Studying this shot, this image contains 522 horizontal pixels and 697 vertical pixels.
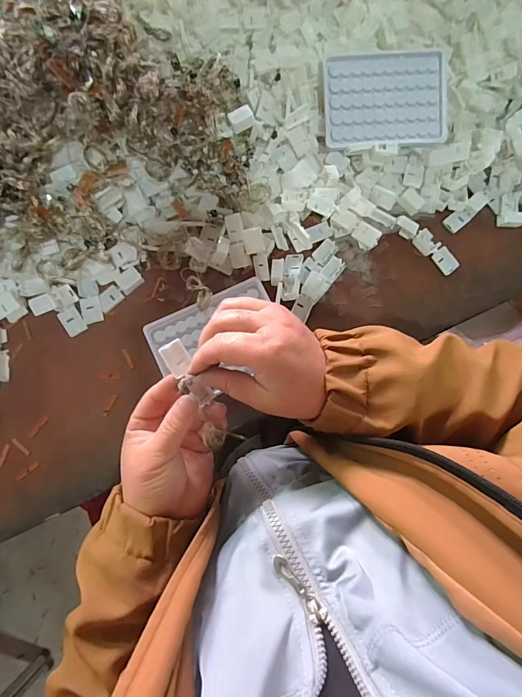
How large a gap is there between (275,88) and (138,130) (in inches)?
6.55

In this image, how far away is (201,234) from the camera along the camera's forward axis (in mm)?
417

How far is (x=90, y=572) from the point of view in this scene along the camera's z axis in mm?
283

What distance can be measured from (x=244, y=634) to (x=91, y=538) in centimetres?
15.5

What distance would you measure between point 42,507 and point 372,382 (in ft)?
1.061

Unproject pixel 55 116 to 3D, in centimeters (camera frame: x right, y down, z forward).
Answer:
(-19.1, -21.6, 35.1)

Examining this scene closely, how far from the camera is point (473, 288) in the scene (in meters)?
0.416

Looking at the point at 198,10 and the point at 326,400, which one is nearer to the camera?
the point at 326,400

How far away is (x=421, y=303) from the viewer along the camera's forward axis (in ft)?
1.359

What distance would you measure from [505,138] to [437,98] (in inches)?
3.90

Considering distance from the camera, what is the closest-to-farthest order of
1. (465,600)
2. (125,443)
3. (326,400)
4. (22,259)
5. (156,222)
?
(465,600)
(326,400)
(125,443)
(22,259)
(156,222)

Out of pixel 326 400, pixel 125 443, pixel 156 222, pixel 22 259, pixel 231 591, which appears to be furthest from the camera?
pixel 156 222

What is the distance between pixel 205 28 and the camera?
424mm

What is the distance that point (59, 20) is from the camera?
1.060 ft

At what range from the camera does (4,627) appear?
0.973 metres

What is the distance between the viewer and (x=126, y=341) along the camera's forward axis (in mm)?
392

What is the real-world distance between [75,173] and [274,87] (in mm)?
234

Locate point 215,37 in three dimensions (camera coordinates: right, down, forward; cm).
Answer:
(-5.2, -35.7, 43.4)

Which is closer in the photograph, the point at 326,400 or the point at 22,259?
the point at 326,400

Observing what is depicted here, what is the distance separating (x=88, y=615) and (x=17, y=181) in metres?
0.351

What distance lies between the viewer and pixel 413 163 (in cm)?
43.1

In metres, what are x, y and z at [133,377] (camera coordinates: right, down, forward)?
(-0.130, 0.030, 0.384)
